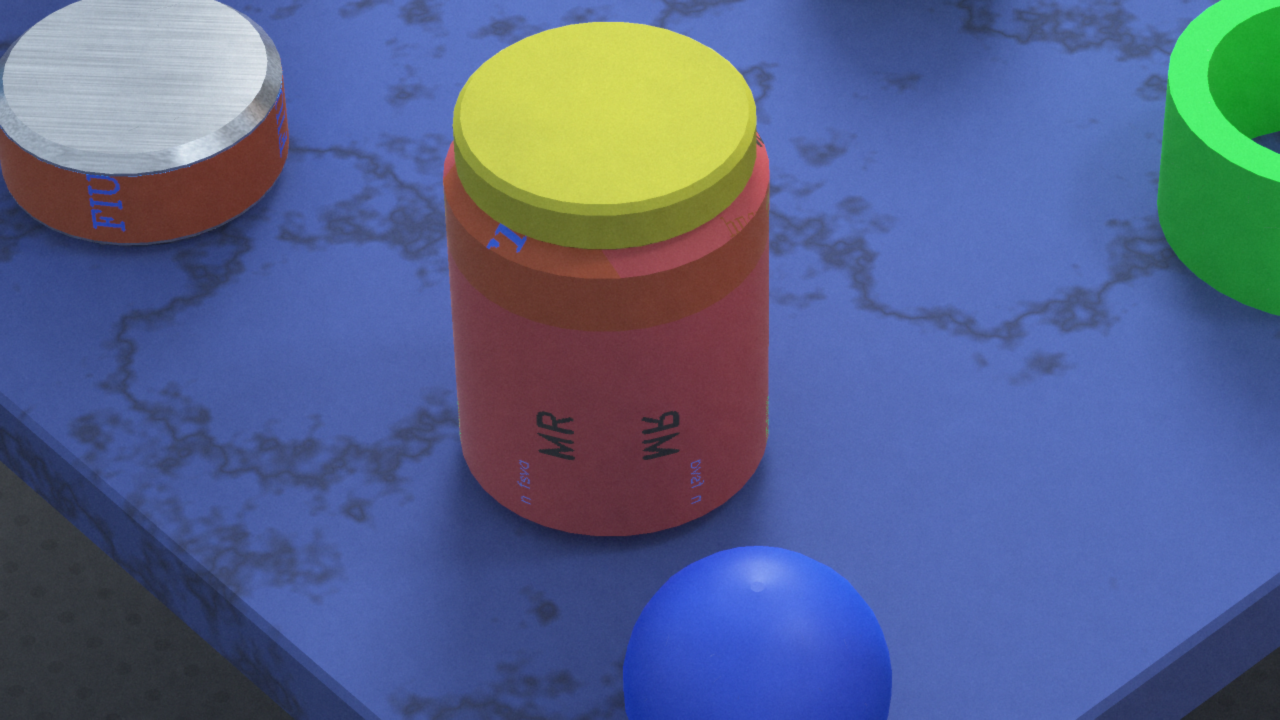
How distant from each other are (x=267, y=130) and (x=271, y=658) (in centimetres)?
18.0

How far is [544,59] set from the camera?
107.4 cm

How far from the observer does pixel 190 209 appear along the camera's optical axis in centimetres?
119.2

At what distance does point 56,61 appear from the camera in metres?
1.210

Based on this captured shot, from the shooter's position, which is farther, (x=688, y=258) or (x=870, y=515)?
(x=870, y=515)

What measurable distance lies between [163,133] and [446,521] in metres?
0.153

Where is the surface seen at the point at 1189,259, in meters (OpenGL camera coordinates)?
(0.157, 0.029, -1.184)

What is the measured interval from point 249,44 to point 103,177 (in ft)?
0.216

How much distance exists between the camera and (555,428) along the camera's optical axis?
3.542 ft

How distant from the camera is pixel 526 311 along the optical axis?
1.055 metres

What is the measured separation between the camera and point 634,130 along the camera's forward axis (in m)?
1.052

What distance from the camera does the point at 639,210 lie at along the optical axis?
1032mm

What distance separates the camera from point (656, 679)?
1.004 metres

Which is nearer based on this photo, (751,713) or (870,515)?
(751,713)

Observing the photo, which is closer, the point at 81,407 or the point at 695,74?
the point at 695,74

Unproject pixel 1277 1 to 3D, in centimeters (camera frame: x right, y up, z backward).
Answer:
(18.5, 10.4, -119.9)

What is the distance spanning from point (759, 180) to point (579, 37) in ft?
0.204

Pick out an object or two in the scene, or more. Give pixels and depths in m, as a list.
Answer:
- jar (609,278): 1.041 m
